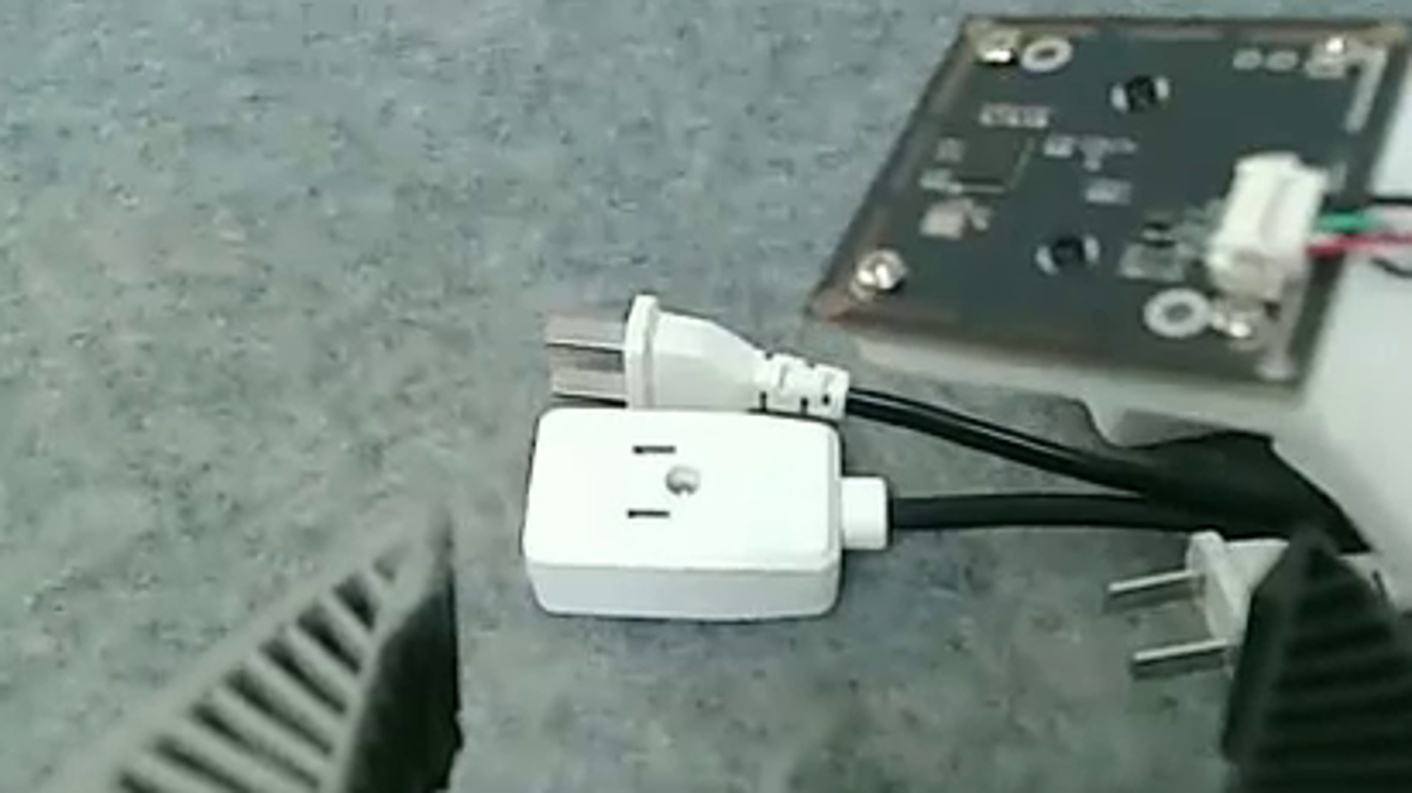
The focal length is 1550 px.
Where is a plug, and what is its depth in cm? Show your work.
Location: (664, 513)
Edge pixels: (527, 510), (884, 522)
Span in pixels = √((884 − 527)² + (522 − 510)²) = 357 px
Physical span ≈ 5.6 cm
Depth = focal length × physical span ÷ span in pixels = 1550 × 5.6 ÷ 357 = 24.3 cm
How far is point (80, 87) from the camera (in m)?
0.353
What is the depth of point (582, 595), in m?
0.248
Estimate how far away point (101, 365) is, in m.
0.299
